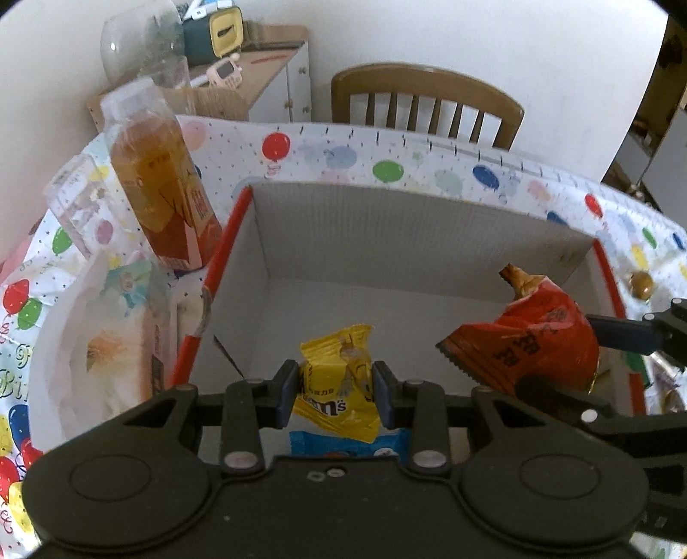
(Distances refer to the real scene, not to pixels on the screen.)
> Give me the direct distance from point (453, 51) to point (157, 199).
100.5 cm.
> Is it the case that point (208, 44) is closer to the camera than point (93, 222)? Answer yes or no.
No.
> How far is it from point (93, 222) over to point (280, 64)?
59.0 cm.
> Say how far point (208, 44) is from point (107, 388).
75.5 cm.
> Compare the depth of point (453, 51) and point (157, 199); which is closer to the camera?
Point (157, 199).
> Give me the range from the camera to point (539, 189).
38.5 cm.
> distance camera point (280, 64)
58.1 cm.
